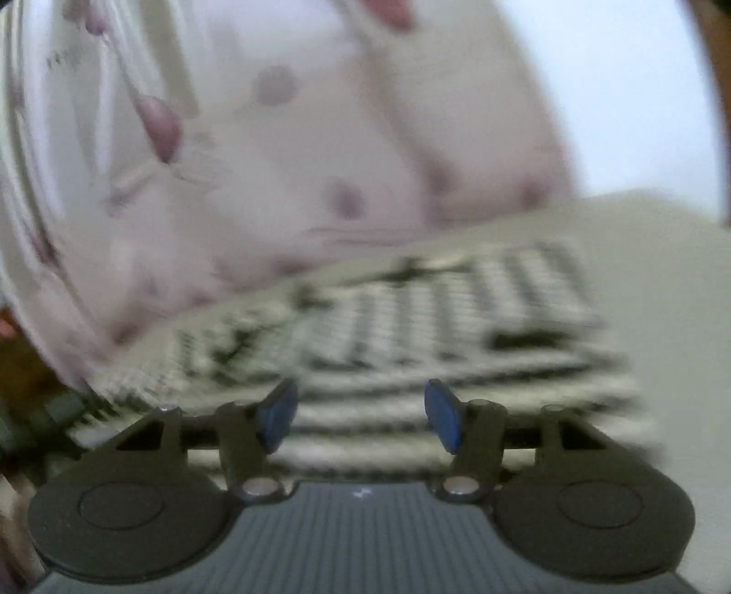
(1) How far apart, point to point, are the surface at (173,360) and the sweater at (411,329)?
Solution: About 43.6 cm
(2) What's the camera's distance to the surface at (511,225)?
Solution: About 47.8 cm
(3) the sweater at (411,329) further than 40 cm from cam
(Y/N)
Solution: N
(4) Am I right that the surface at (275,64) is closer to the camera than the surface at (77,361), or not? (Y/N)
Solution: Y
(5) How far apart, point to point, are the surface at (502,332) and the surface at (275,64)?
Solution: About 50.9 cm
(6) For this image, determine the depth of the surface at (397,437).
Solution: About 21.9 cm
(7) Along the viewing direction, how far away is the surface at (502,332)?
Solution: About 27.3 cm
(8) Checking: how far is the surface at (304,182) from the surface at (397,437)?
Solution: About 45.1 cm
